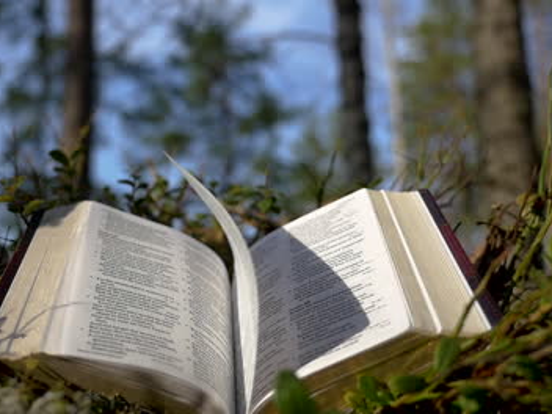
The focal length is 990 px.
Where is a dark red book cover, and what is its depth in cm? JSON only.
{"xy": [461, 257], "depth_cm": 98.5}
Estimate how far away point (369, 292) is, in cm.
95.8
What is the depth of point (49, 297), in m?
0.938
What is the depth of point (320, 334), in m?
0.951
